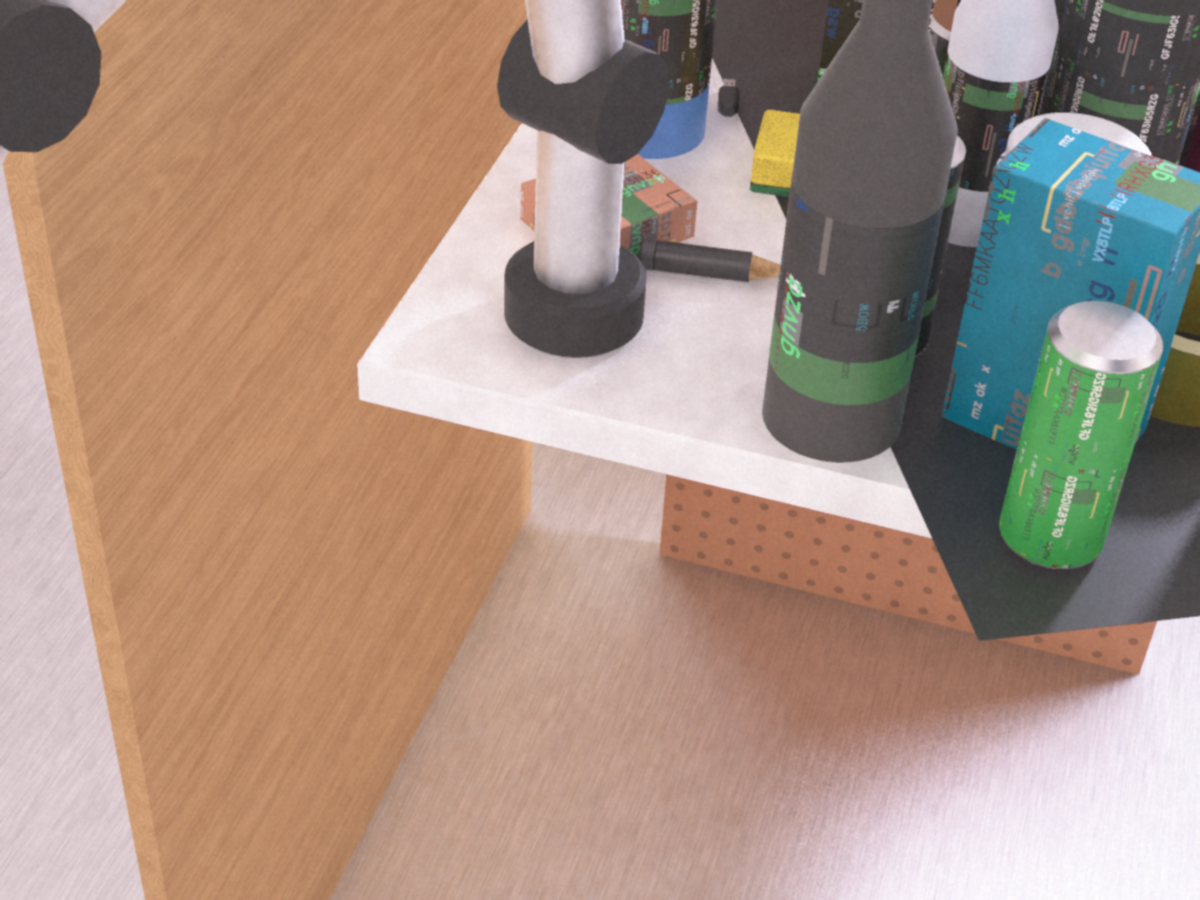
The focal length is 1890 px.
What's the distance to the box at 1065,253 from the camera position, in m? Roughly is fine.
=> As far as I can tell, the box at 1065,253 is 0.9 metres from the camera.
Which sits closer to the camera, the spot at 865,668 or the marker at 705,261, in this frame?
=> In the comparison between the spot at 865,668 and the marker at 705,261, the closer to the camera is the marker at 705,261.
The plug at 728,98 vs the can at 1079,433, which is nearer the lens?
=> In the depth comparison of the plug at 728,98 and the can at 1079,433, the closer one is the can.
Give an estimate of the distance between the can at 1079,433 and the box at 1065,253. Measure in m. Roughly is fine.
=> Between the can at 1079,433 and the box at 1065,253, the distance is 0.1 metres.
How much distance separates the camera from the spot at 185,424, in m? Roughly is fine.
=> The estimated depth of the spot at 185,424 from the camera is 1.3 metres.
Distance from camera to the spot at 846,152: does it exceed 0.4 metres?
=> Yes
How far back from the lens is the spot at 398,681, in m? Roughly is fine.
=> The scene depth at the spot at 398,681 is 1.9 metres.
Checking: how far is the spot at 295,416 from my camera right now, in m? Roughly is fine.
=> From the lens, the spot at 295,416 is about 1.5 metres away.
